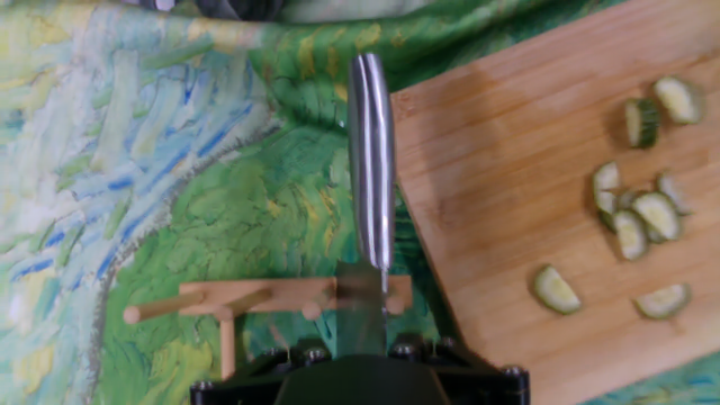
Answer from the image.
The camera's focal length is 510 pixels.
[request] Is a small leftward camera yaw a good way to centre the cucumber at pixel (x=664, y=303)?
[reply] no
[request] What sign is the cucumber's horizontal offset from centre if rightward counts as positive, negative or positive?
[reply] positive
